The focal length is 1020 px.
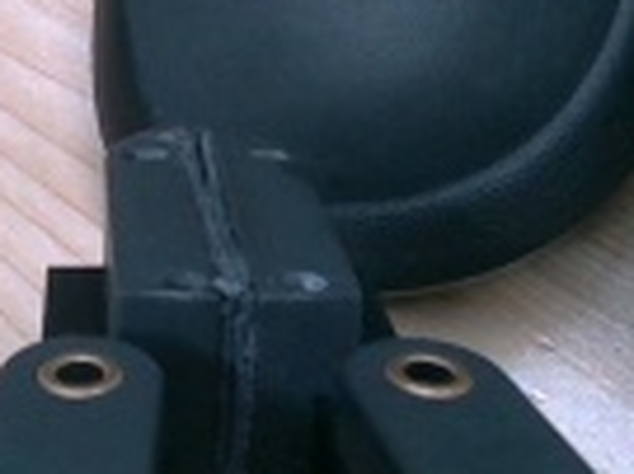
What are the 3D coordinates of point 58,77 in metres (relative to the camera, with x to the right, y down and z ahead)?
(-0.048, -0.030, 0.185)

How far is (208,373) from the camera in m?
0.078

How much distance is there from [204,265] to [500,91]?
7.6 centimetres

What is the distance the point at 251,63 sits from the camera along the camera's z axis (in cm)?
14.7

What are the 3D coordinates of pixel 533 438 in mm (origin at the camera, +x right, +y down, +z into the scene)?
(13, 13, 70)

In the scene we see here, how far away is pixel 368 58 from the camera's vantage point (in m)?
0.145

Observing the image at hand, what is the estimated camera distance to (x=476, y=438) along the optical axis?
0.226ft

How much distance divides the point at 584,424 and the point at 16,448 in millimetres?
101

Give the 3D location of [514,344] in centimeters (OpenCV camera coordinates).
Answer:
(2.6, 1.5, 15.3)

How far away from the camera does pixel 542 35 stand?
0.480 feet

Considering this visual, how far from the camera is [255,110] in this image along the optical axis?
0.460 feet

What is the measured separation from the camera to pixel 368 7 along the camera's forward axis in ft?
0.497

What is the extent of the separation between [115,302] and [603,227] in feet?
0.336

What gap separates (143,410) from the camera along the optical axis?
0.219ft

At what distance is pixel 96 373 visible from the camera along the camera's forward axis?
0.071 meters
